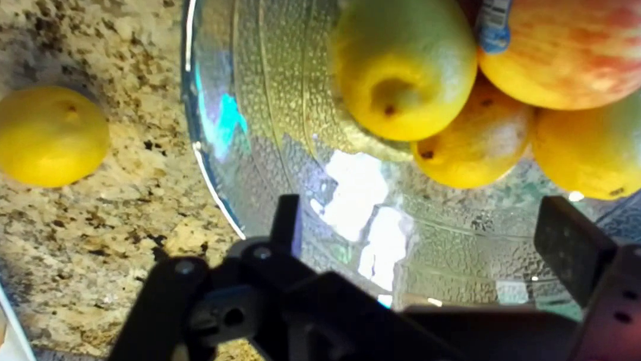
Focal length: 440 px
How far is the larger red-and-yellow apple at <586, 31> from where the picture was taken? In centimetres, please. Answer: Approximately 14.9 cm.
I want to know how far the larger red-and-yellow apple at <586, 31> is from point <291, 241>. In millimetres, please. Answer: approx 126 mm
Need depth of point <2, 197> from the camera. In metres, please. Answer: 0.332 m, roughly.
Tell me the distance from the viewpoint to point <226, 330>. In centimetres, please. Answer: 11.7 cm or so.
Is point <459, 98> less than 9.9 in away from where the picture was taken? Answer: Yes.
